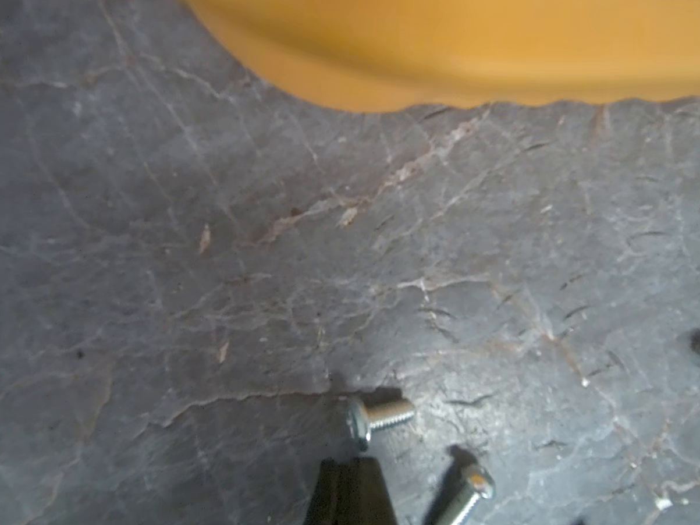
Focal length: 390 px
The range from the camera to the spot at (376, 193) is 0.092 m.
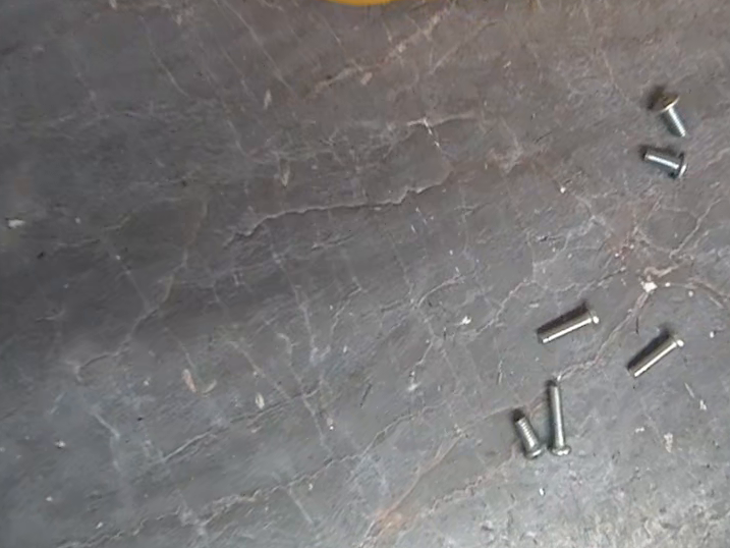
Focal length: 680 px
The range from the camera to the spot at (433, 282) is 0.234 m.
